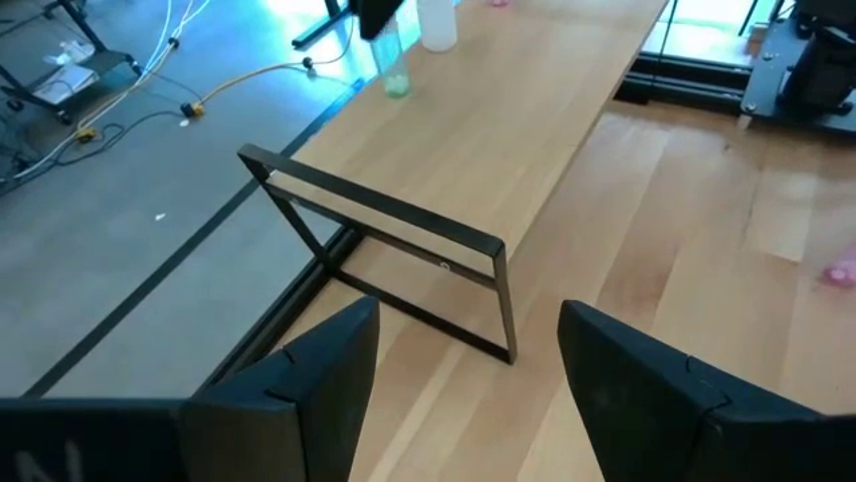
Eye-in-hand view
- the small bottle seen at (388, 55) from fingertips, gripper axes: 46 mm left, 80 mm up and 283 mm forward
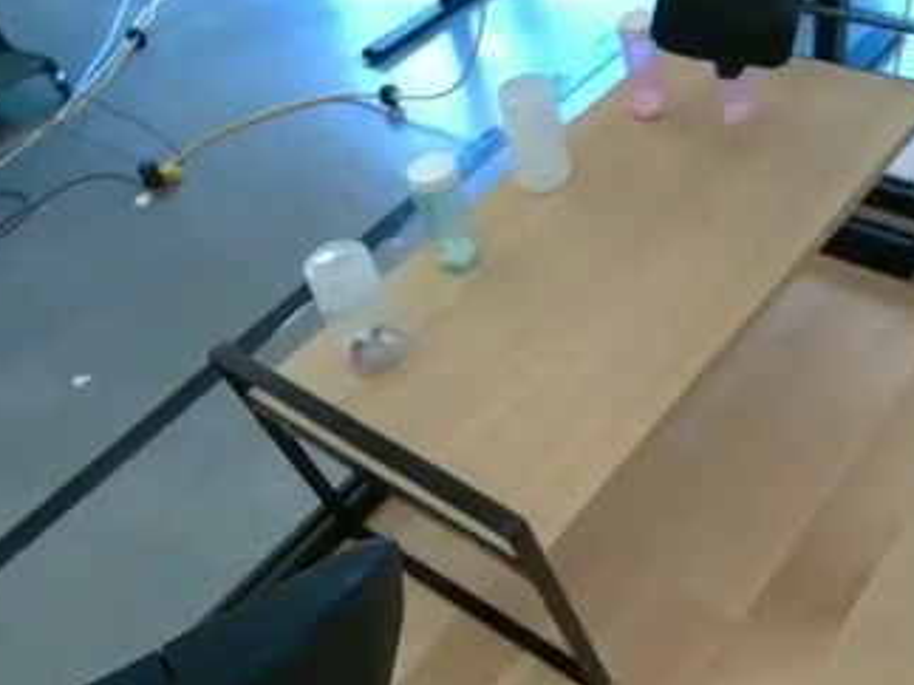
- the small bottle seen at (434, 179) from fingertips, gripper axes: 95 mm left, 20 mm up and 387 mm forward
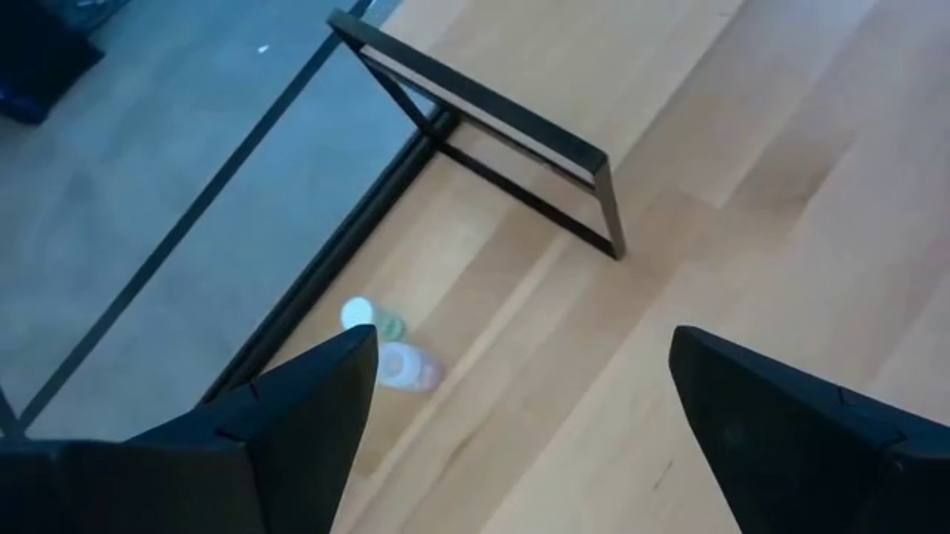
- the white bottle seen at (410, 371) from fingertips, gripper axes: 61 mm left, 133 mm down and 208 mm forward
